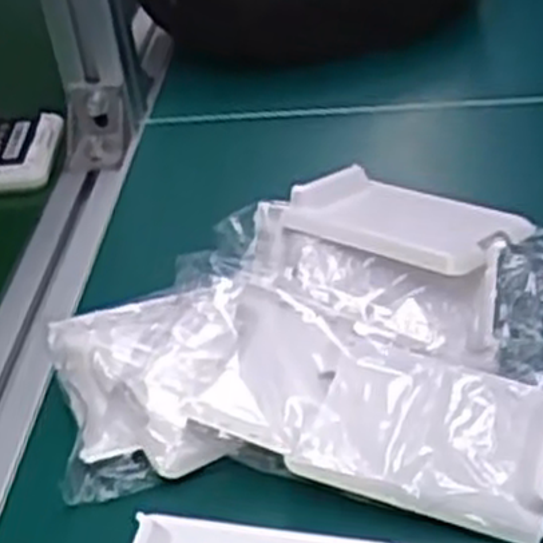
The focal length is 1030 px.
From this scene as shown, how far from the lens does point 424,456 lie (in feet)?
1.27

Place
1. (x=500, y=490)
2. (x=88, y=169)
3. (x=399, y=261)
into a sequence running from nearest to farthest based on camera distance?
(x=500, y=490) → (x=399, y=261) → (x=88, y=169)

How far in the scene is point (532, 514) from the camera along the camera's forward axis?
37.8 centimetres

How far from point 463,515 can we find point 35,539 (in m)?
0.17

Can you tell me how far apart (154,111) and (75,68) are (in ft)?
0.24

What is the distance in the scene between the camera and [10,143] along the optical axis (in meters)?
0.68

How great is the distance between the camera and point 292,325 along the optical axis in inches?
17.43

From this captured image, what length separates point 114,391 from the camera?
438 mm

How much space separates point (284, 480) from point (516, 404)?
0.312 feet

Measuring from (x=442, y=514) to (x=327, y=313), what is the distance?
0.10 metres

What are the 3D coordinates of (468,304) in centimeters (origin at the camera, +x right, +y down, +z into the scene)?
(8.7, 1.5, 45.6)

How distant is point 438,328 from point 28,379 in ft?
0.62

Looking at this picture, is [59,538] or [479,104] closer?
[59,538]

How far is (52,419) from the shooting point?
453mm

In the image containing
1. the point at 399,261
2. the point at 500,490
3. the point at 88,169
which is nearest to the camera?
the point at 500,490

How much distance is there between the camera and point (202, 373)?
0.44 m

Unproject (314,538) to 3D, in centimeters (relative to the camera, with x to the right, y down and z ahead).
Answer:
(1.6, 10.1, 38.7)

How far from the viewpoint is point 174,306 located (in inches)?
18.40

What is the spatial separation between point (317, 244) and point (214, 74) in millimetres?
285

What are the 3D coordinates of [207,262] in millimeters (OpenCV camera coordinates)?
(-29, -4, 469)

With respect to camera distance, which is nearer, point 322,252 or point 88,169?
point 322,252

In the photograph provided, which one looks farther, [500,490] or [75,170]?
[75,170]

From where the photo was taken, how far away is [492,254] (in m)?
0.46
